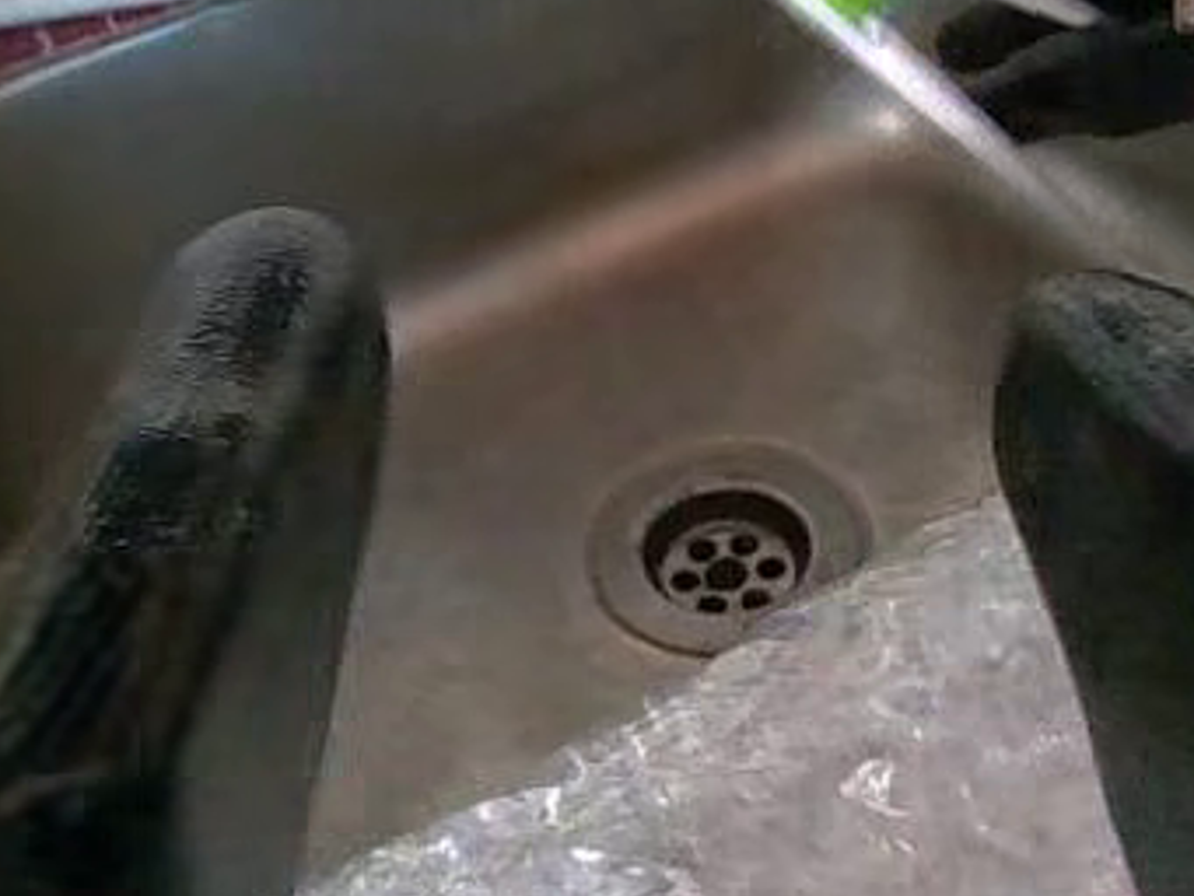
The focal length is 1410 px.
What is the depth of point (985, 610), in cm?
15.0
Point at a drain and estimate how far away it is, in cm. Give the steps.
Location: (723, 533)
Endpoints: (606, 607), (820, 473)
Apparent size = √((820 − 606)² + (607 − 473)²) = 252 px
Physical size ≈ 8.3 cm
Distance = focal length × physical size ÷ apparent size = 1410 × 8.3 ÷ 252 = 46.4 cm
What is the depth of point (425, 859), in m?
0.14
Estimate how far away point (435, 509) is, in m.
0.46
